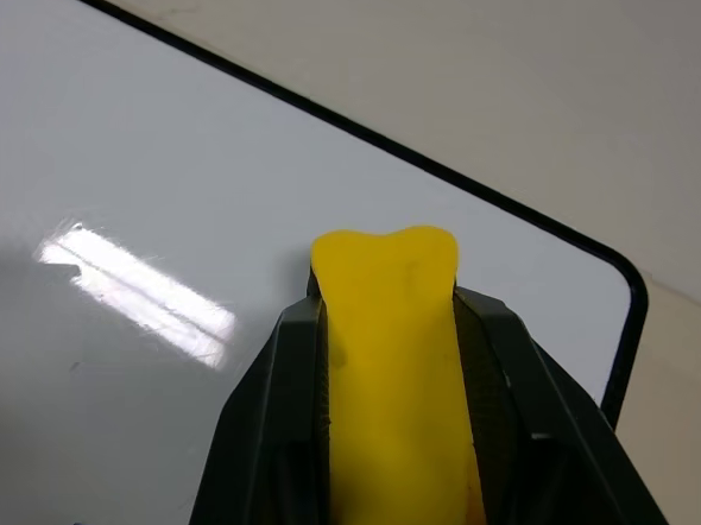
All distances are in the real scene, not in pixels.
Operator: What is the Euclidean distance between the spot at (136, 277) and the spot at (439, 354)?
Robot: about 7.7cm
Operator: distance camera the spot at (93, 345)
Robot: about 11.0cm
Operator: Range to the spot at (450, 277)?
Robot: about 10.3cm
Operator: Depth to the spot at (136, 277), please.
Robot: about 11.7cm
